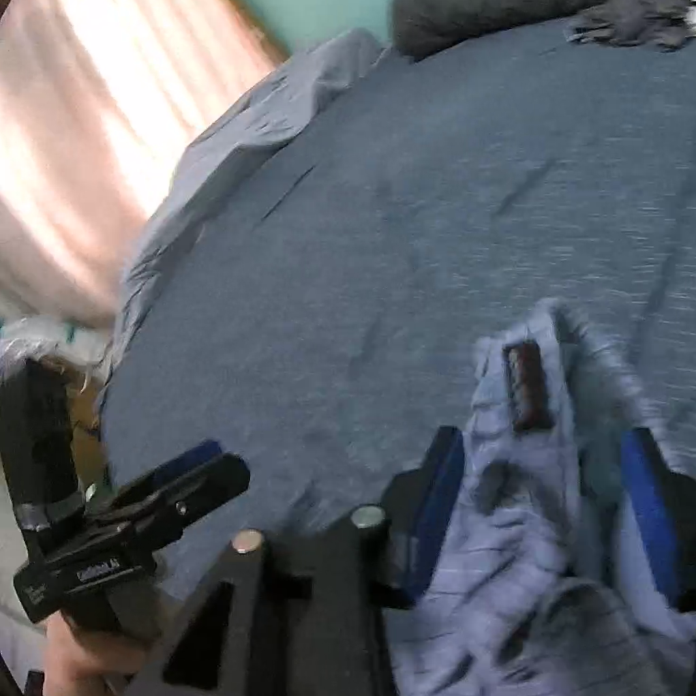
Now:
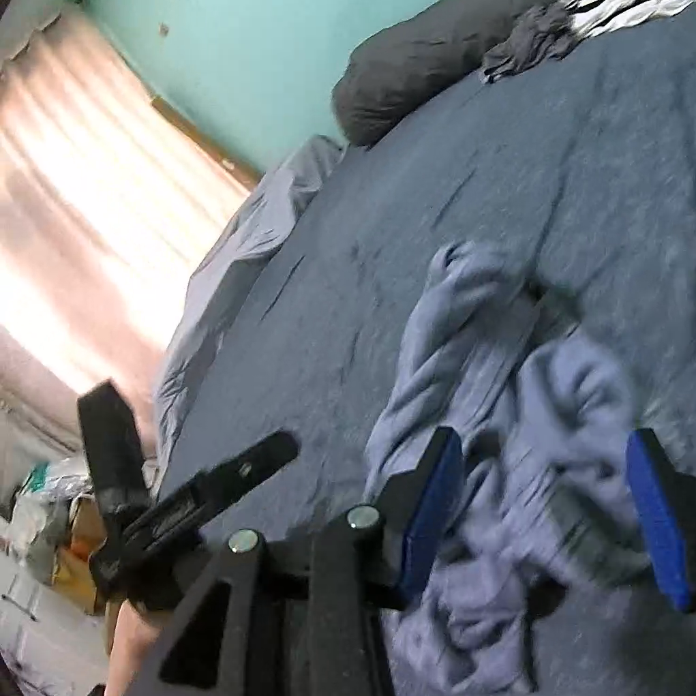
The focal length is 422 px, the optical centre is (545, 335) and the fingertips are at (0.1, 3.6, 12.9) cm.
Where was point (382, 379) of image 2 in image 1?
[410, 393]
